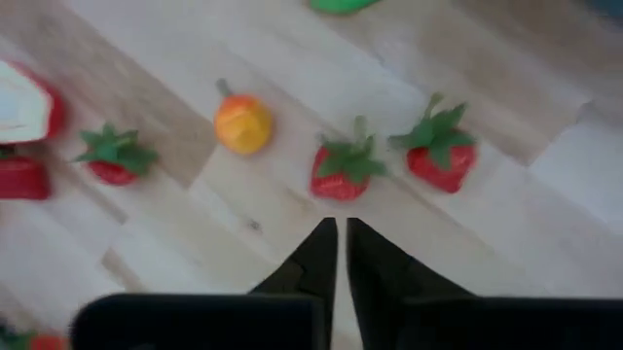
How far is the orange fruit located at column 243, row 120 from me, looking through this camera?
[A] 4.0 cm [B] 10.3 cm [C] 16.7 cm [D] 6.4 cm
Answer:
[C]
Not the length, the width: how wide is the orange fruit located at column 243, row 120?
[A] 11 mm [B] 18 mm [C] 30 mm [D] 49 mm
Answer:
[C]
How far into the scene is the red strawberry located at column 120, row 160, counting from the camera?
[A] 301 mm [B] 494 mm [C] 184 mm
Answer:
[C]
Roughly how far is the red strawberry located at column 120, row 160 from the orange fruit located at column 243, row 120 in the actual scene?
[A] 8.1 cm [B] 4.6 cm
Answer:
[A]
